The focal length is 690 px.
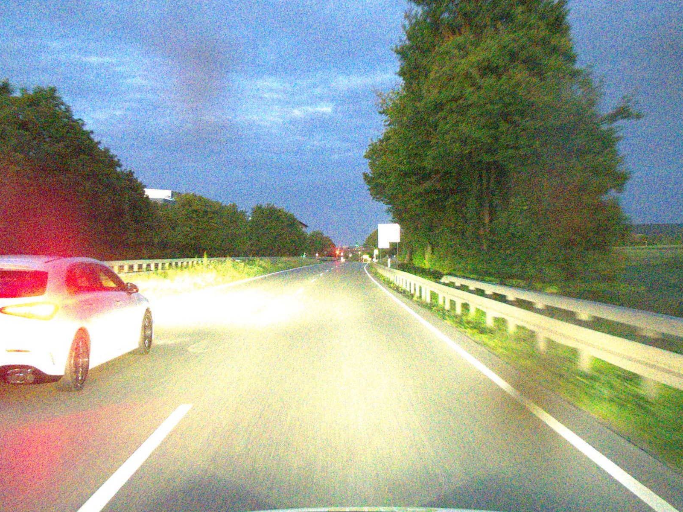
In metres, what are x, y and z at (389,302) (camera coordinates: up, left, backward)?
(-1.39, -1.53, -21.69)

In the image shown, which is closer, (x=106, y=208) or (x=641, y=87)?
(x=641, y=87)

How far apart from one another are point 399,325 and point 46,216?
151ft

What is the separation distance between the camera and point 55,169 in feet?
147

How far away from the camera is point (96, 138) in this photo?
48.8 metres

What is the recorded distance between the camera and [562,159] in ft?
61.4

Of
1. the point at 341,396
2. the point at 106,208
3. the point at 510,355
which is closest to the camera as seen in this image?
the point at 341,396

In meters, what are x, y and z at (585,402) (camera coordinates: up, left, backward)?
(-1.47, -2.56, -7.22)

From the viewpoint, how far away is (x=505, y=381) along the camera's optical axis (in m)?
8.31

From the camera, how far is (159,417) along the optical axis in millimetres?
6339

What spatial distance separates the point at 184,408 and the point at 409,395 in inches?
94.5

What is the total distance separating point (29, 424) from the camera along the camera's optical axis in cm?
607

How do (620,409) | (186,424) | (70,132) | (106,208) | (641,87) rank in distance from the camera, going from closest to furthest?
(186,424) → (620,409) → (641,87) → (70,132) → (106,208)

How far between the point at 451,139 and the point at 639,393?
14.9m

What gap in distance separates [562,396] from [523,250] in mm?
12541

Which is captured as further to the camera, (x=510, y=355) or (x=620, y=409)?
(x=510, y=355)

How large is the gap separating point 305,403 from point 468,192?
2270 cm

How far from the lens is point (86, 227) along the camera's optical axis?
53.3 m

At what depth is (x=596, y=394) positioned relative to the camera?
7402 millimetres

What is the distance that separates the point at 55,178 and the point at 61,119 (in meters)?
4.51

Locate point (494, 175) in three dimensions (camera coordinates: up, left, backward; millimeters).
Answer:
(2885, -5718, -25733)

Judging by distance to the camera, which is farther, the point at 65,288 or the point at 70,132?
the point at 70,132

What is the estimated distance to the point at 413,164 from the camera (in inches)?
1156
